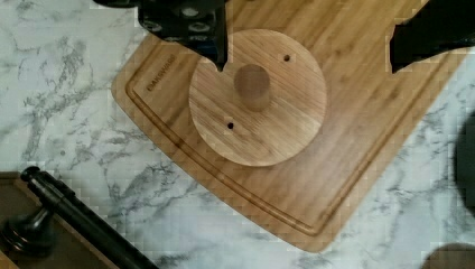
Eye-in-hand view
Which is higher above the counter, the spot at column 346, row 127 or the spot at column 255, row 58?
the spot at column 255, row 58
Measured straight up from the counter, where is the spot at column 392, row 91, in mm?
18 mm
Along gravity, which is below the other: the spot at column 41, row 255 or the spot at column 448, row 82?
the spot at column 448, row 82
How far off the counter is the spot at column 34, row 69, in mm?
0 mm
